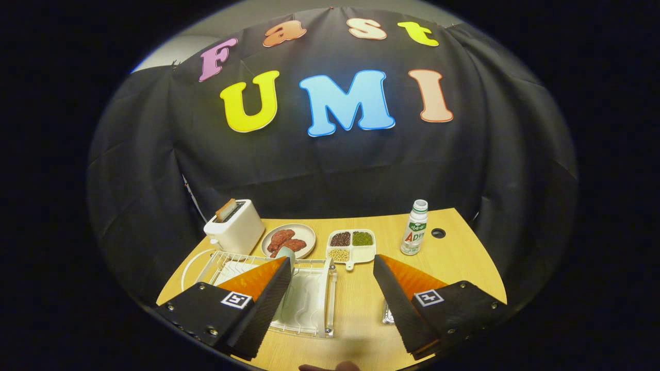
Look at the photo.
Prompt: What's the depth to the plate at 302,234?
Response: ~60.2 cm

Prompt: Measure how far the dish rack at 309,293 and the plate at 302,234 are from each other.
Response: ~27.9 cm

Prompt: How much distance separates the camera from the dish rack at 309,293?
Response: ~35.5 cm

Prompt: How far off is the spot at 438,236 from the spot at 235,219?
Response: ~68.9 cm

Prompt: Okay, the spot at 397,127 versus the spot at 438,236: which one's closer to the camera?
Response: The spot at 438,236

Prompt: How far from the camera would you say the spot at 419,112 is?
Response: ~55.5 cm

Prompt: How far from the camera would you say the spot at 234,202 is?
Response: ~55.1 cm

